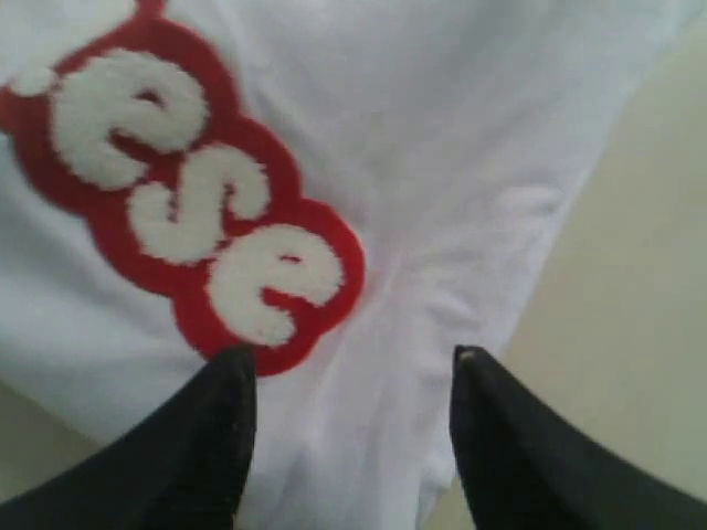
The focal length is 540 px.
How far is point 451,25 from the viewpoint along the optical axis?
0.676 ft

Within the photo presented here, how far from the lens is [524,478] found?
7.7 centimetres

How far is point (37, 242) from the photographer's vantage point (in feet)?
0.553

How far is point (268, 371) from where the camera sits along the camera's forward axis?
182mm

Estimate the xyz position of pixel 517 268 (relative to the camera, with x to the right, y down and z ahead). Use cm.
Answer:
(6.6, 1.1, 21.8)

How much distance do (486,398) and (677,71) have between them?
0.712ft

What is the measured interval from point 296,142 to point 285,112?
0.011 metres

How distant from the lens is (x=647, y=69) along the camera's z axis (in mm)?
239

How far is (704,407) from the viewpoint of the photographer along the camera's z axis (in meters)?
0.232

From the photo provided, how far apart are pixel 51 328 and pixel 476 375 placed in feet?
0.429

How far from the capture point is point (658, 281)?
234mm

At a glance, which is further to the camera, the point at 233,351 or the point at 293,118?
the point at 293,118

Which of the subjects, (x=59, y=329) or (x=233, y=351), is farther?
(x=59, y=329)

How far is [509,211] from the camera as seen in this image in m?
0.217

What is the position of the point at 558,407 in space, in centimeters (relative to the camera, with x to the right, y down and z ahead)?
(8.4, 6.8, 22.2)

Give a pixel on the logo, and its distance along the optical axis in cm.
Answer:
(189, 199), 18.0 cm

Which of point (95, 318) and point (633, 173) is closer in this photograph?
point (95, 318)

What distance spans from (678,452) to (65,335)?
23.8 cm
